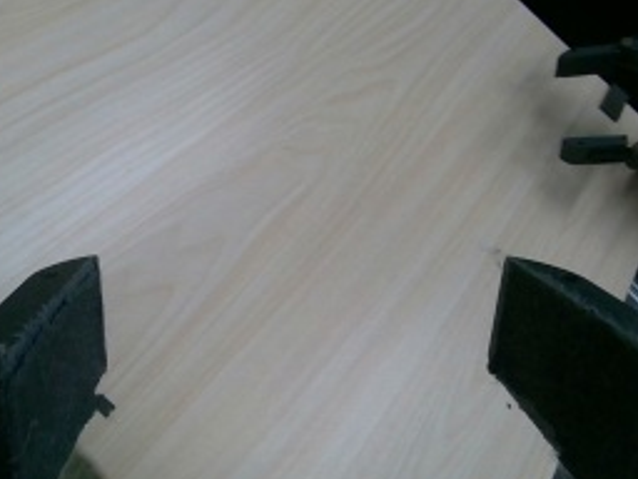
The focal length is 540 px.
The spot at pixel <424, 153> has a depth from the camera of 0.403 meters.
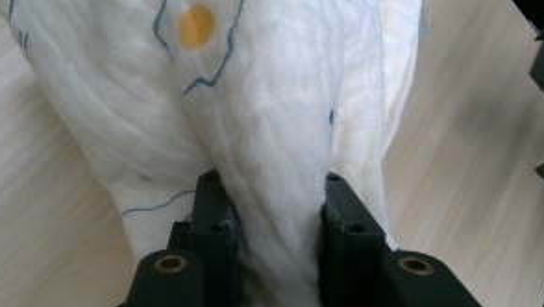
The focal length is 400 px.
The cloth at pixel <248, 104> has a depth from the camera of 0.082 meters.
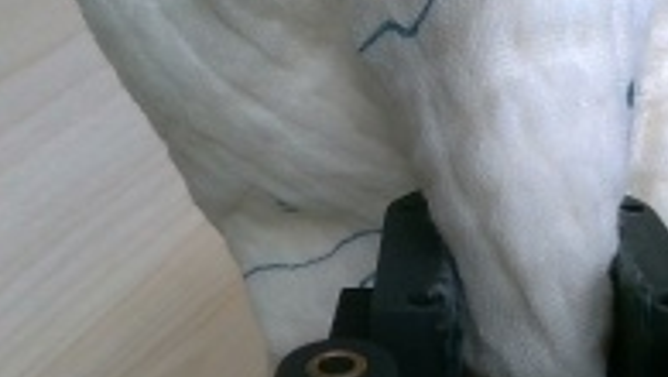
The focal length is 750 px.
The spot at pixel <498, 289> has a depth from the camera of 0.083 meters.
